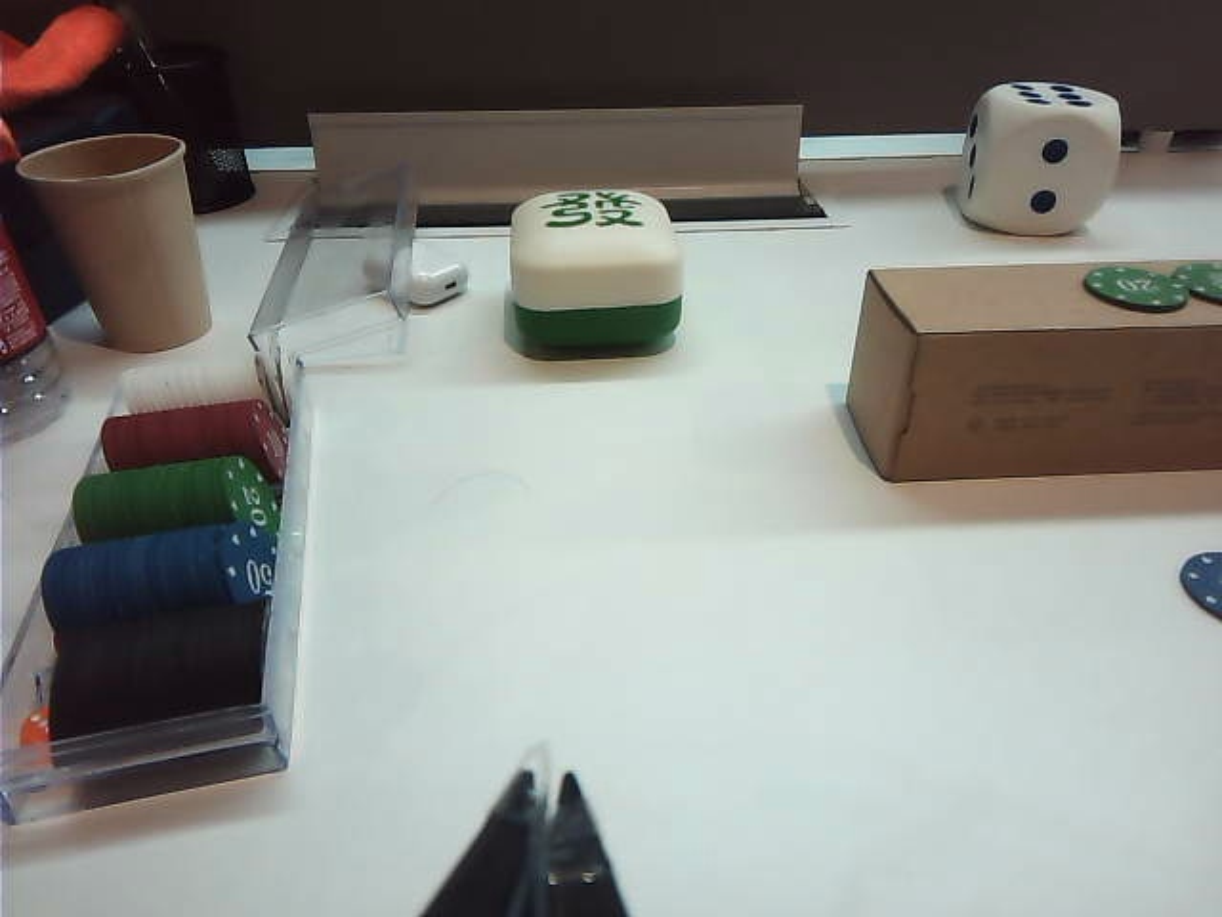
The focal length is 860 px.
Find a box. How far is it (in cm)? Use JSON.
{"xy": [990, 371], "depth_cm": 33.4}
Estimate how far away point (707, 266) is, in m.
0.55
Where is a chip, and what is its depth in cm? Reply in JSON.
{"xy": [1131, 287], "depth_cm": 34.9}
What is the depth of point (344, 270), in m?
0.53
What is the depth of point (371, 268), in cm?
52.5
